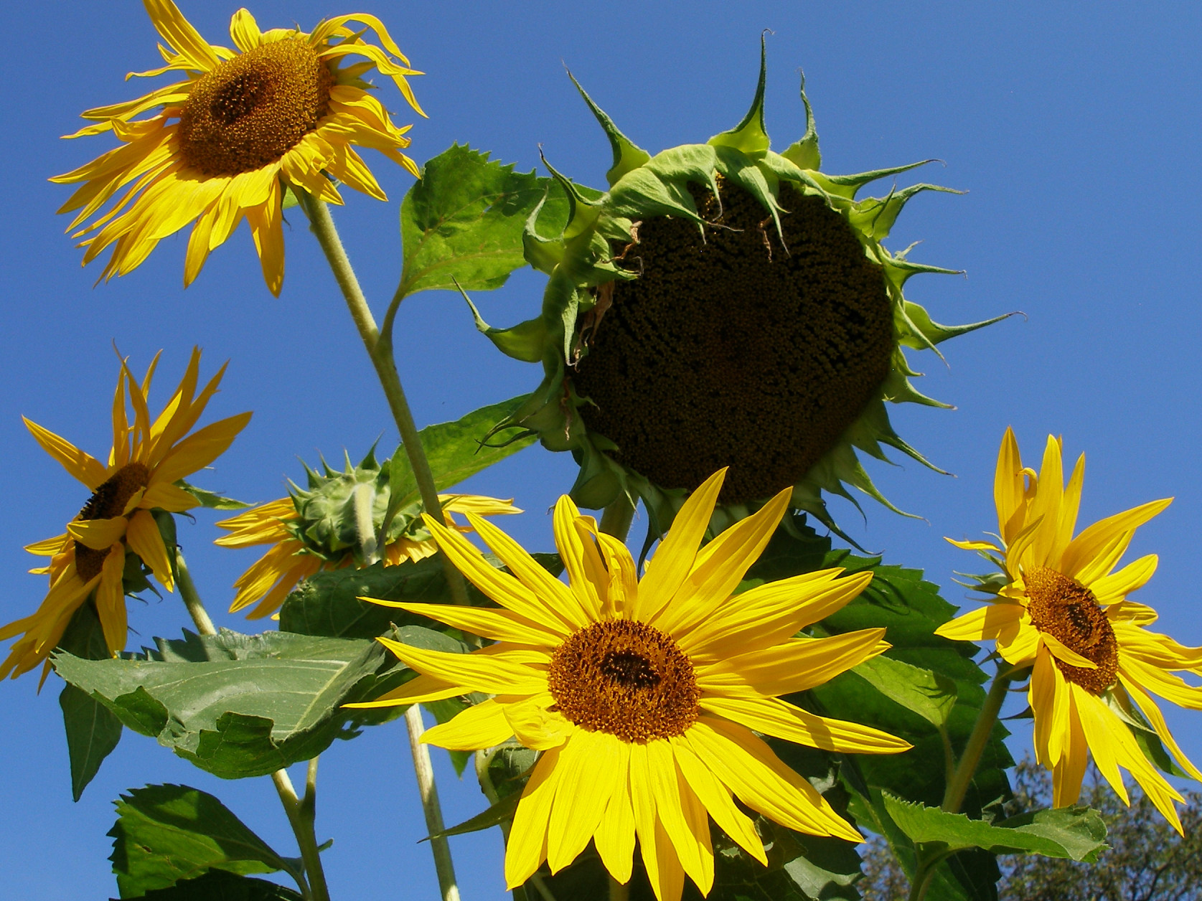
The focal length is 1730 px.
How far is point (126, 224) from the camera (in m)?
0.70
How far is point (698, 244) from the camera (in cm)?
66.2
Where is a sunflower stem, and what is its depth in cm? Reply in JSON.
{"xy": [384, 368], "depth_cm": 64.9}
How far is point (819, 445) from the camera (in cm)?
70.1
